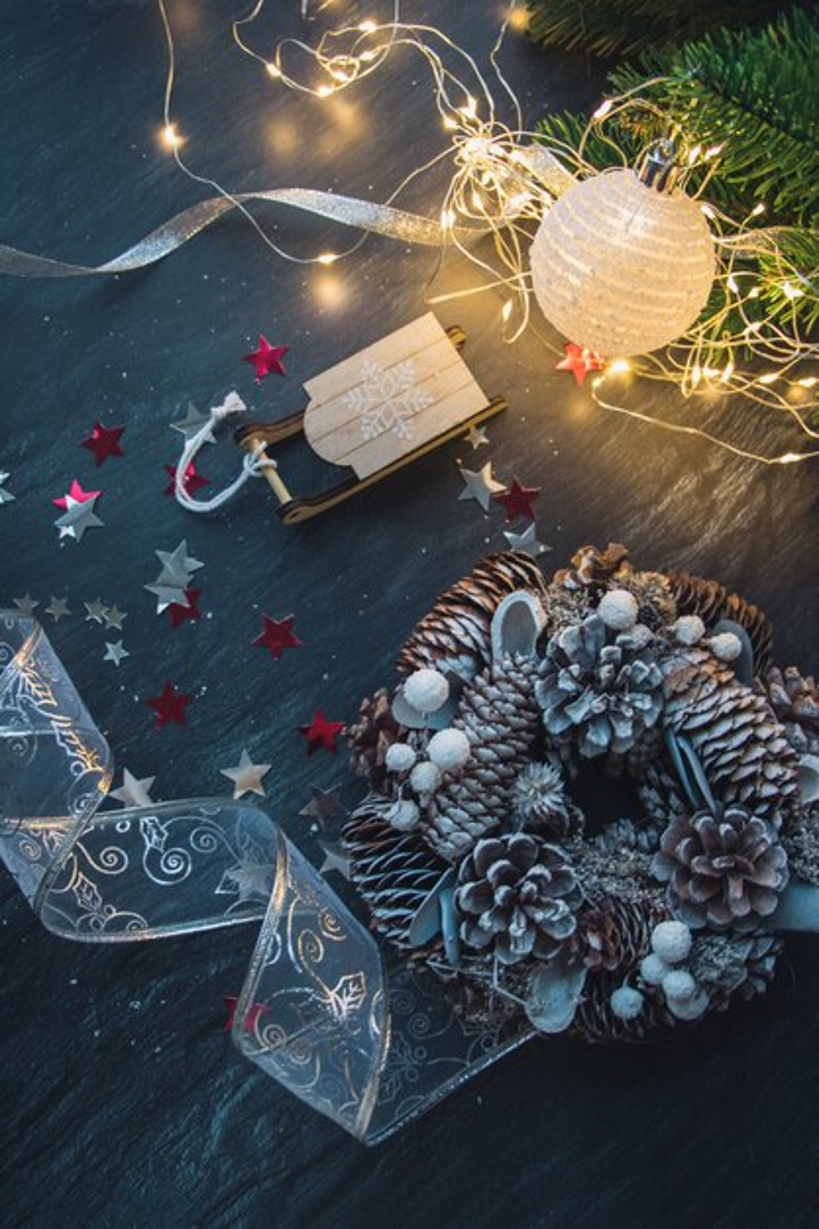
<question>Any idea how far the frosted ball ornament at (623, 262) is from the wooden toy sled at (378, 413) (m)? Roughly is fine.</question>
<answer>The real-world distance between the frosted ball ornament at (623, 262) and the wooden toy sled at (378, 413) is approximately 0.14m.</answer>
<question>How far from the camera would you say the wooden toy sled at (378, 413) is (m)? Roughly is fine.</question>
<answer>The distance between the lens and the wooden toy sled at (378, 413) is 0.96m.</answer>
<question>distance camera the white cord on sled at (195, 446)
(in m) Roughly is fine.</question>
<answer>From where the picture was taken, the white cord on sled at (195, 446) is about 0.97m away.</answer>
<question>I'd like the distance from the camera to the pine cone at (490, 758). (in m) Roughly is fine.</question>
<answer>The pine cone at (490, 758) has a depth from the camera of 0.87m.</answer>
